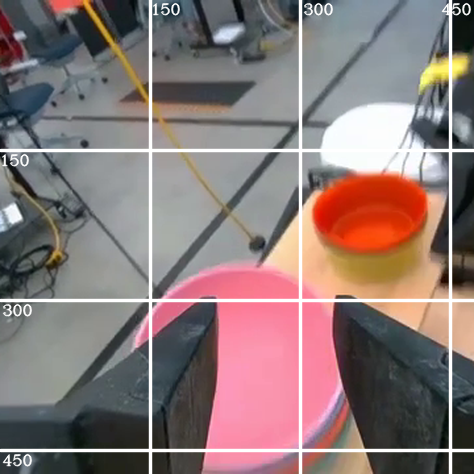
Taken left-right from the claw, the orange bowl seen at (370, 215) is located 132 mm to the right.
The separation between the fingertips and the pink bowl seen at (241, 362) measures 224 mm.
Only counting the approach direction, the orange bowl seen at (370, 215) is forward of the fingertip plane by 371 mm.
